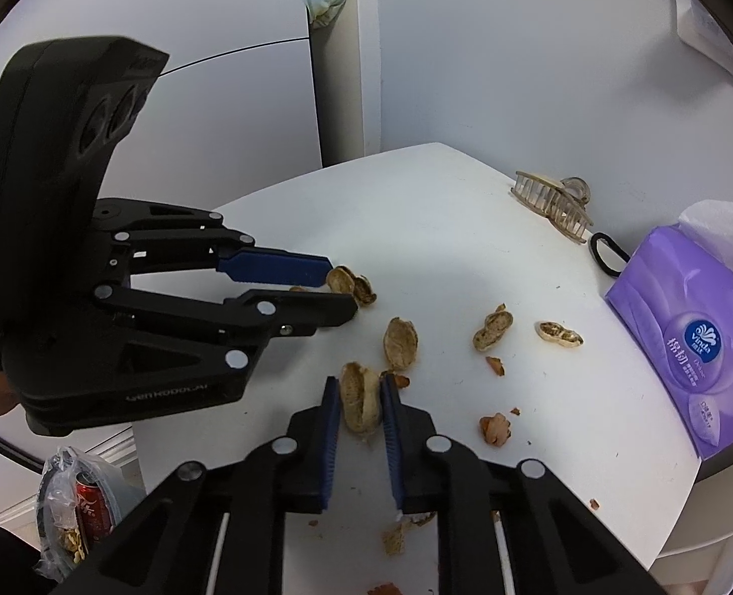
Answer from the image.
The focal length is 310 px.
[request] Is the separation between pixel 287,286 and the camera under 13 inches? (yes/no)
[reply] Yes
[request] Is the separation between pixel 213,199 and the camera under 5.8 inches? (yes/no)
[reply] No
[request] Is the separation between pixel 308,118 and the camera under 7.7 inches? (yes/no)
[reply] No
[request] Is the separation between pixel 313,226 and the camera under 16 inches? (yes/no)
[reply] Yes
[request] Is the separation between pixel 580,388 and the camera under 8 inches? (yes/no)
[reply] Yes
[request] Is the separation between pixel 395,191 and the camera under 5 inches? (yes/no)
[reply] No
